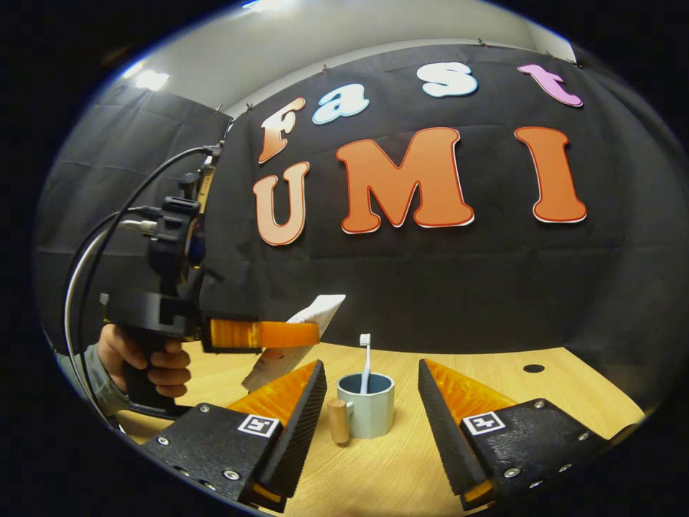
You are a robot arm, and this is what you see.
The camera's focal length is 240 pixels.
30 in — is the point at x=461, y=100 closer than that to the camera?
Yes
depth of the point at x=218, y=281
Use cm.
Roughly 82.3 cm.
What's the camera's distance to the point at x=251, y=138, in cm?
I'd say 85.8 cm.
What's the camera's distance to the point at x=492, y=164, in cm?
About 42.5 cm from the camera.
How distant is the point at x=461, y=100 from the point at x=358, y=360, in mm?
roughly 855 mm
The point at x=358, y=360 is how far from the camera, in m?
About 0.527 m.
